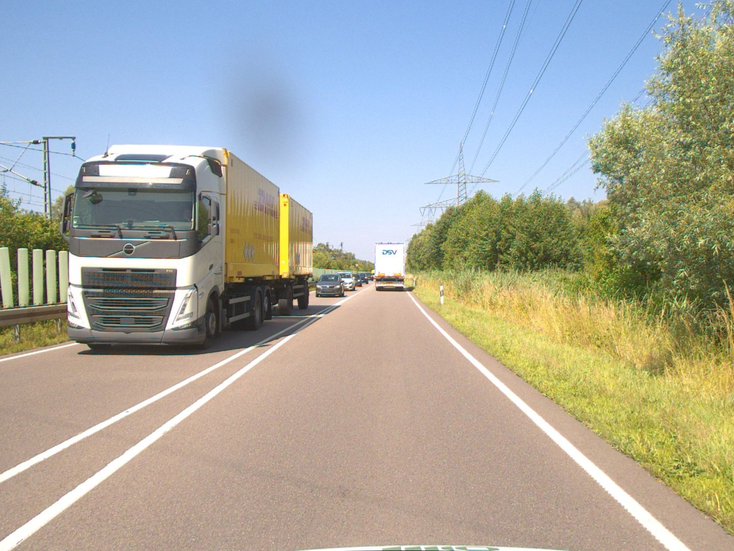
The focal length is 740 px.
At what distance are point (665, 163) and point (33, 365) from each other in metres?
13.1

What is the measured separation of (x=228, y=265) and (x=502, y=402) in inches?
352

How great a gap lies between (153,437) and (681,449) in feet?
15.5

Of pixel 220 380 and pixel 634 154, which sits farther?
pixel 634 154

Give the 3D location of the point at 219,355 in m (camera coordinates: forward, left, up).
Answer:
(13.97, 2.75, -1.42)

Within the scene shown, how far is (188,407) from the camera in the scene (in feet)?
28.1

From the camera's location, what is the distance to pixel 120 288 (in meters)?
14.7

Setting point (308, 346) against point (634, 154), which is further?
point (634, 154)

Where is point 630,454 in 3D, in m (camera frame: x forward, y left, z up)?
(6.23, -2.24, -1.46)

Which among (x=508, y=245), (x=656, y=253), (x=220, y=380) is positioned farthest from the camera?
(x=508, y=245)

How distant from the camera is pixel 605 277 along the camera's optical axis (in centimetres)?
2287

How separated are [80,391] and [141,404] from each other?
1.41m

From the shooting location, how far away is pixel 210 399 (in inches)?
356

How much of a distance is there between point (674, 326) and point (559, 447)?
5578 mm

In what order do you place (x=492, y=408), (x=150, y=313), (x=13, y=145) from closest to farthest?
(x=492, y=408) < (x=150, y=313) < (x=13, y=145)

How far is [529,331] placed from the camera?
18.9m

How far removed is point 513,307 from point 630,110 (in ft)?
22.6

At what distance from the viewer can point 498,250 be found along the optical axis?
48088mm

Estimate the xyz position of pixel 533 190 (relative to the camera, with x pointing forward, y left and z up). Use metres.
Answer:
(46.08, -10.46, 5.10)

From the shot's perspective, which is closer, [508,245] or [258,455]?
[258,455]

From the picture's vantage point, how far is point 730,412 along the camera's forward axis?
7.90 m

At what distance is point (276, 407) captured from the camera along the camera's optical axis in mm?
8448

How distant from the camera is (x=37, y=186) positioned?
38.5 m
